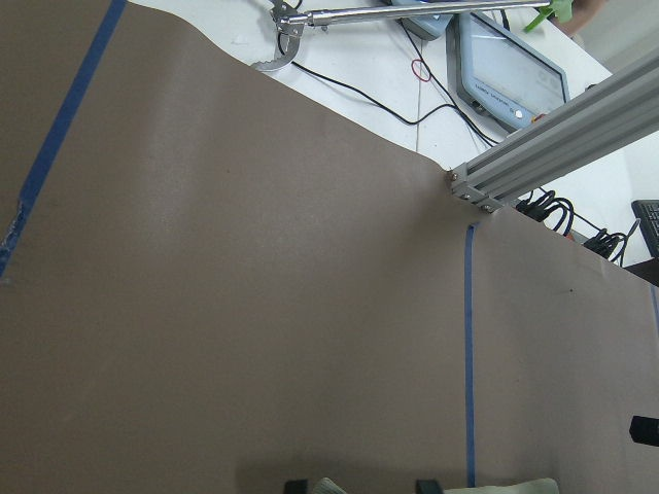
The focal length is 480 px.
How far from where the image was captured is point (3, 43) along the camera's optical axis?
331 mm

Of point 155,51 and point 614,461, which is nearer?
point 155,51

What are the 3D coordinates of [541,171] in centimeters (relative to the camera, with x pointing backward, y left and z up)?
(-48.2, -21.2, 7.9)

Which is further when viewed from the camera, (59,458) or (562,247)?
(562,247)

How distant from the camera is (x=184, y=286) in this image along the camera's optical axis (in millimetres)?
345

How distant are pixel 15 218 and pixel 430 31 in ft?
2.251

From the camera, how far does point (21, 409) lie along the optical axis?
0.890ft

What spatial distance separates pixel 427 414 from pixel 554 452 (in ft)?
0.575

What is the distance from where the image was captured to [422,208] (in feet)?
1.666

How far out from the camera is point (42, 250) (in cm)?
30.3

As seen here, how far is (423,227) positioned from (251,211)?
0.193m

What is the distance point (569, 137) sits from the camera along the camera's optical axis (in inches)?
17.16

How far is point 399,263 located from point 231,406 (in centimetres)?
21.0

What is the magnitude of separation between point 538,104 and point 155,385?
0.847m

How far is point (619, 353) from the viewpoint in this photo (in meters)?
0.624

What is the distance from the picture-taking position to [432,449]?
414 millimetres

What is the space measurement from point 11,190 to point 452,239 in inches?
15.68

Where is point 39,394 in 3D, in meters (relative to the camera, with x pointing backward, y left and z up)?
(-0.278, 0.169, -0.085)

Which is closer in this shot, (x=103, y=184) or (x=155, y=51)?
(x=103, y=184)

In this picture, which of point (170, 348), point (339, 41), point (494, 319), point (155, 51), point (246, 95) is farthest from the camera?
point (339, 41)

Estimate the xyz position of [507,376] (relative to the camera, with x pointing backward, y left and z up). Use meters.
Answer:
(-0.494, -0.183, -0.130)

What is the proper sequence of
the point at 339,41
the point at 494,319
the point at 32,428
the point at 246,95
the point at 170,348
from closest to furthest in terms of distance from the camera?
the point at 32,428 → the point at 170,348 → the point at 246,95 → the point at 494,319 → the point at 339,41

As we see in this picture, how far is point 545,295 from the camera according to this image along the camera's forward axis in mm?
577
